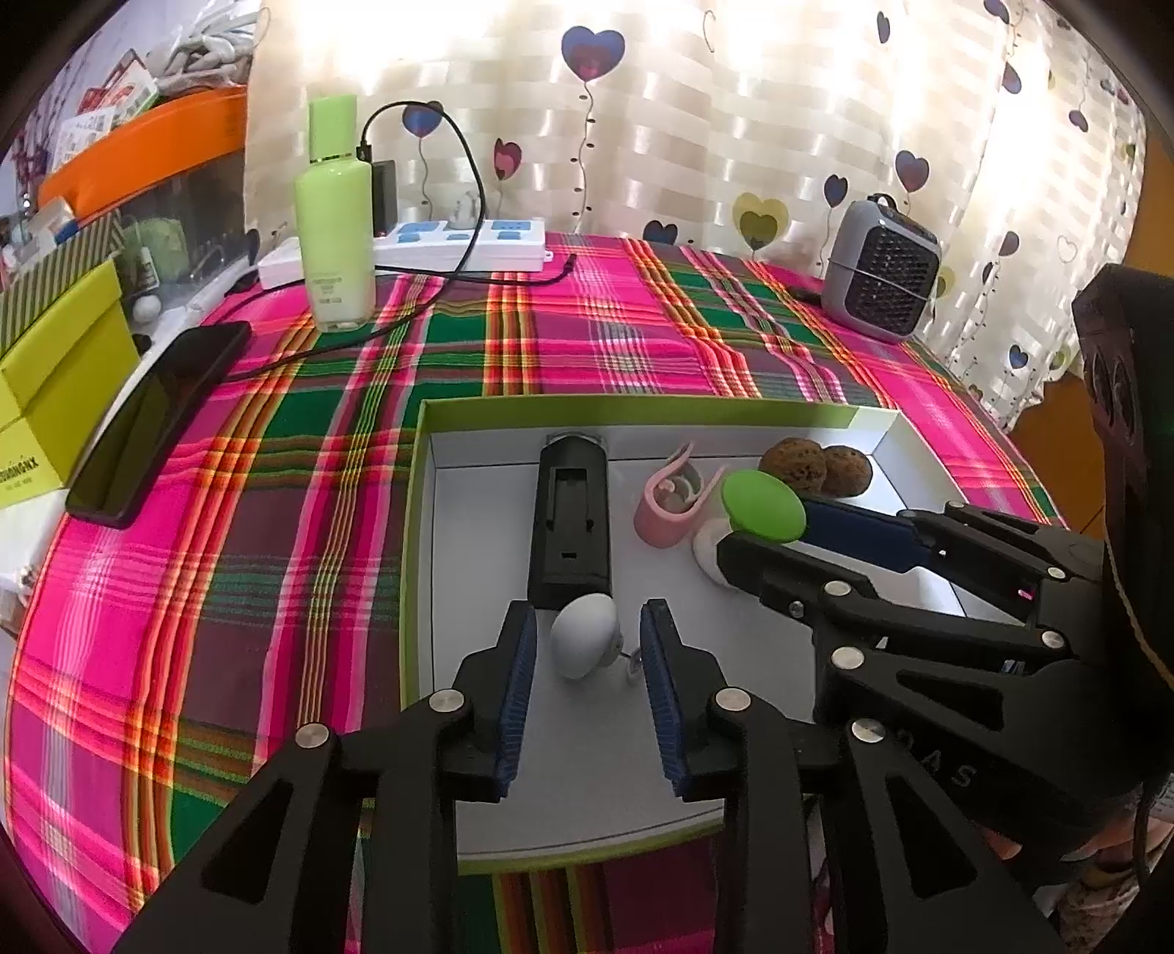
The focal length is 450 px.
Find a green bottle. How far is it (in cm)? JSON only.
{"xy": [332, 194], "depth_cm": 17.8}
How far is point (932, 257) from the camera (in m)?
0.28
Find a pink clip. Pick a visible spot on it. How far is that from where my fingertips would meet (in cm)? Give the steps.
Where the fingertips would meet: at (585, 616), depth ≈ 13.1 cm
Pink clip: at (670, 508), depth ≈ 16.9 cm
Forward = object depth − fingertip depth = 16.9 − 13.1 = 3.8 cm
Right of the fingertips ≈ 3.2 cm
Down from the fingertips ≈ -3.1 cm
Distance = √(forward² + right² + down²) = √(3.8² + 3.2² + (-3.1)²) = 5.9 cm
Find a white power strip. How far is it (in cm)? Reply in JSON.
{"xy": [507, 243], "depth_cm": 30.6}
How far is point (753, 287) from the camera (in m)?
0.38
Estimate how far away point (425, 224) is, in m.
0.33
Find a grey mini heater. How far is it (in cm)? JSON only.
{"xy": [882, 269], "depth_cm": 30.7}
